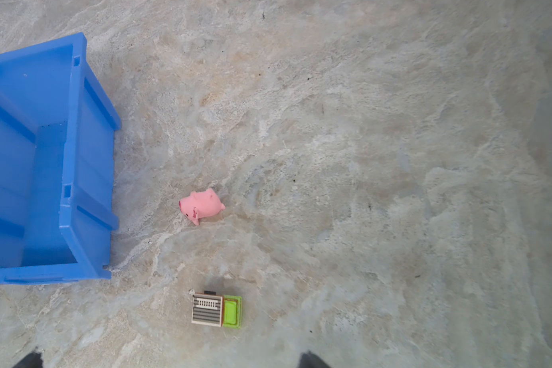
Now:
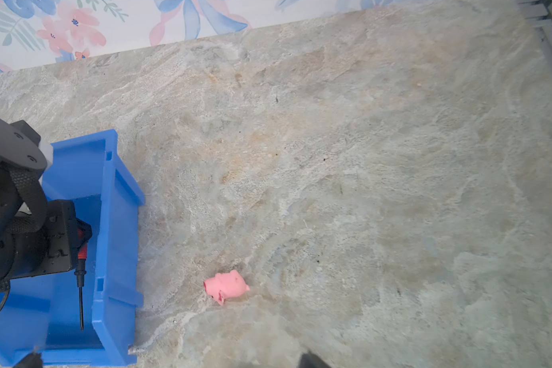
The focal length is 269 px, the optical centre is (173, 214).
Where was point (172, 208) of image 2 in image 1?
[149, 132]
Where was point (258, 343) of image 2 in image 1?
[230, 258]
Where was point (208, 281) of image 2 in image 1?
[183, 200]
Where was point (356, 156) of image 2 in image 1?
[341, 75]
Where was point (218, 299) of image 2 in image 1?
[193, 216]
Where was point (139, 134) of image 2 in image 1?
[115, 55]
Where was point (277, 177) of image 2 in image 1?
[258, 98]
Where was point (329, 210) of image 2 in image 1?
[309, 130]
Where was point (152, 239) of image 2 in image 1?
[128, 164]
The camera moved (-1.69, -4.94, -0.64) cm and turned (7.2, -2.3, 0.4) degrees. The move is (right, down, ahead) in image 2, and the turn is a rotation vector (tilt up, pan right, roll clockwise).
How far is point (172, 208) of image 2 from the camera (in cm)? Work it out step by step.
Same point in image 1: (149, 132)
Lens distortion: small, but non-square pixels can throw off triangulation
Estimated depth ≈ 38.5 cm
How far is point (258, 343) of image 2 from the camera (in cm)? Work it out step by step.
Same point in image 1: (230, 258)
Lens distortion: small, but non-square pixels can throw off triangulation
Estimated depth ≈ 29.5 cm
